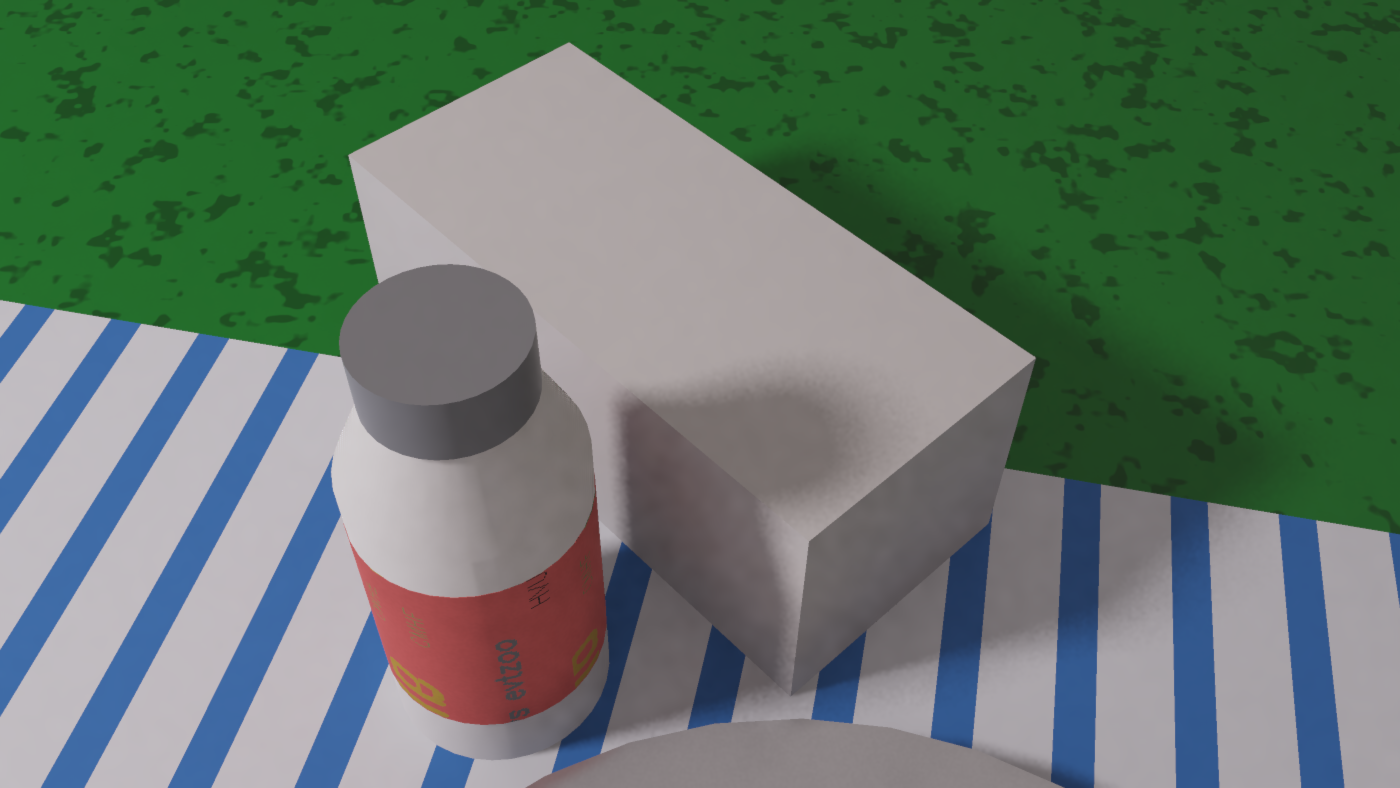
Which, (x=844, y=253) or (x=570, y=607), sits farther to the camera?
(x=844, y=253)

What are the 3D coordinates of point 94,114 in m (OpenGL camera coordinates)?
(-0.181, 0.083, -0.406)

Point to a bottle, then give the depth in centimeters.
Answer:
(472, 513), 21.5 centimeters

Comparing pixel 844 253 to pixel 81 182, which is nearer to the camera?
pixel 844 253

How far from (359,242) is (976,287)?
167 millimetres

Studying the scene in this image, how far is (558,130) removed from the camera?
0.313m

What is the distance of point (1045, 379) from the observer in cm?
33.9

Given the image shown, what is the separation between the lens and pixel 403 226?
0.304 metres

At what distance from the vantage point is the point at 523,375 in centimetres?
20.7

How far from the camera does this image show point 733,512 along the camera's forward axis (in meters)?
0.255

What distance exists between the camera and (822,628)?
0.885 ft

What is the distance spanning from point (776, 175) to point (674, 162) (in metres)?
0.089

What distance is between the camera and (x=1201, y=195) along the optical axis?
0.385 m

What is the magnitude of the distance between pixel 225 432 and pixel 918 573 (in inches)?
6.55

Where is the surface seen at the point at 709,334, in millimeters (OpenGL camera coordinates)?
(2, 12, -271)

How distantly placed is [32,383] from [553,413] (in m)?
0.180

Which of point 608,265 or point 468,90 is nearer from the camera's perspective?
point 608,265

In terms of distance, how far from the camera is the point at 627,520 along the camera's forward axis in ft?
0.972
